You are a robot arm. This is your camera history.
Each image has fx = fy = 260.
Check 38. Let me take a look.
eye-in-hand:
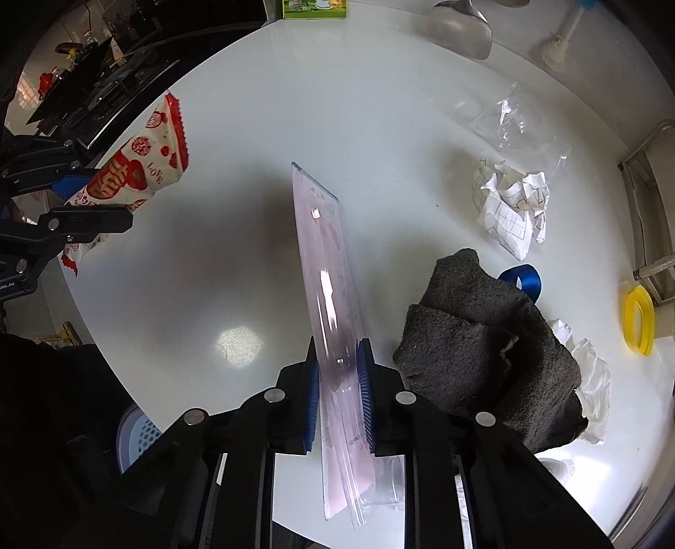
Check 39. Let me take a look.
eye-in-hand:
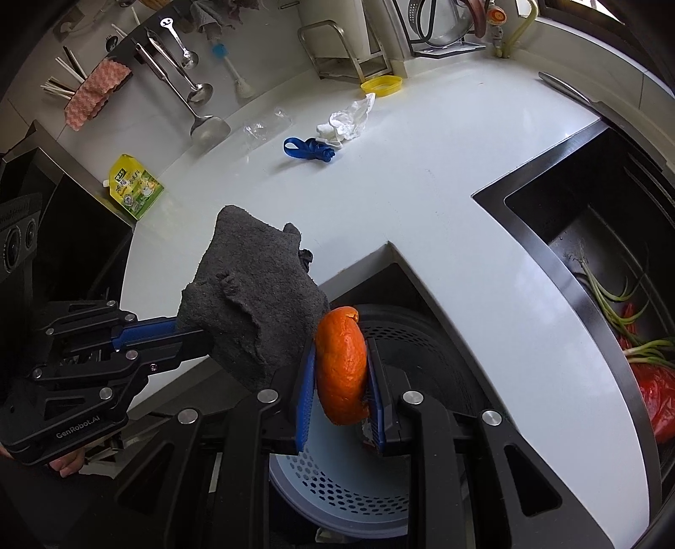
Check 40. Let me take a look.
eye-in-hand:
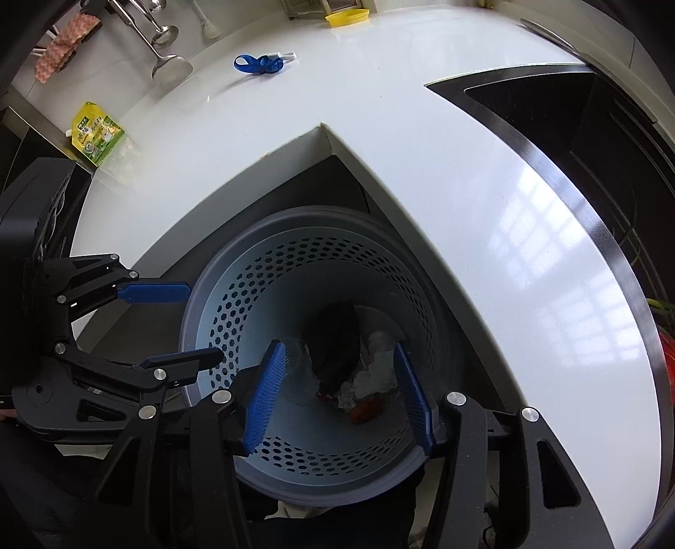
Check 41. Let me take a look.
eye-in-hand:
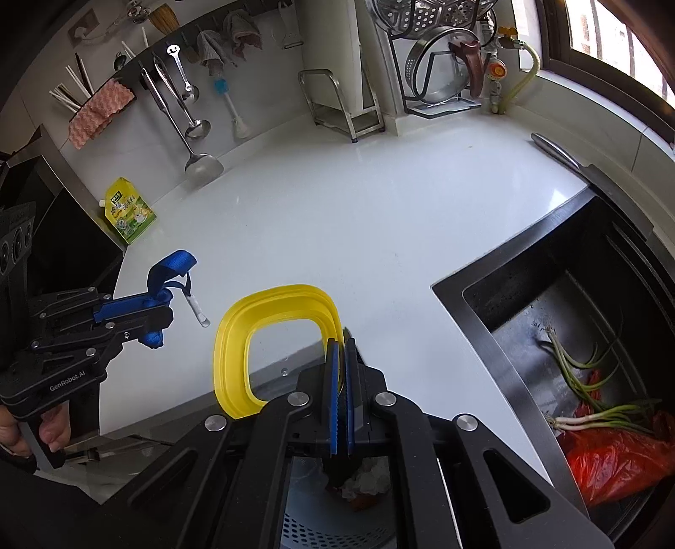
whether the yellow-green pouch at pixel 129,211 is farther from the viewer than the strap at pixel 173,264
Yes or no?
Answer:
Yes.
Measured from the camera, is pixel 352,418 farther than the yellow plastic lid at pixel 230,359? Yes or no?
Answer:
No.
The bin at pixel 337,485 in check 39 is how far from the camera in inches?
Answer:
10.9 in.
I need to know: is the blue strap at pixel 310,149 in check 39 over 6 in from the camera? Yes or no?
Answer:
Yes.
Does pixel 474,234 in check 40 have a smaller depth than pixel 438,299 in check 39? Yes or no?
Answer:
Yes.
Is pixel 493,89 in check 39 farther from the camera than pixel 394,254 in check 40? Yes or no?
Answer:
Yes.
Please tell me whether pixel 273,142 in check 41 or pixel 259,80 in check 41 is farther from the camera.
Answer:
Pixel 273,142 in check 41.
